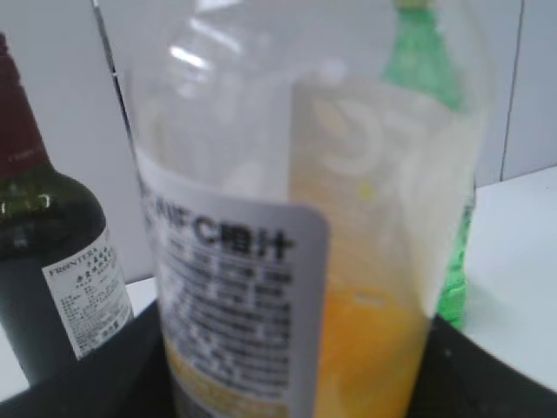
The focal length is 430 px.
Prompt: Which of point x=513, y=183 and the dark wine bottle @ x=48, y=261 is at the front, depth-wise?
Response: The dark wine bottle @ x=48, y=261 is closer.

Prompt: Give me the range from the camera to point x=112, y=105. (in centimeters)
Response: Somewhere near 34.2 cm.

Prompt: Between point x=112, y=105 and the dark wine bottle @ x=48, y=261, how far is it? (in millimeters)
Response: Around 191 mm, point to point.

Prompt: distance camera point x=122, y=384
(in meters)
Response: Looks like 0.070 m.

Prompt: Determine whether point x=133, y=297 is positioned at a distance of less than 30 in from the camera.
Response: Yes

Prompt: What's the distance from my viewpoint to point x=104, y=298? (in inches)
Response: It's about 8.1 in away.

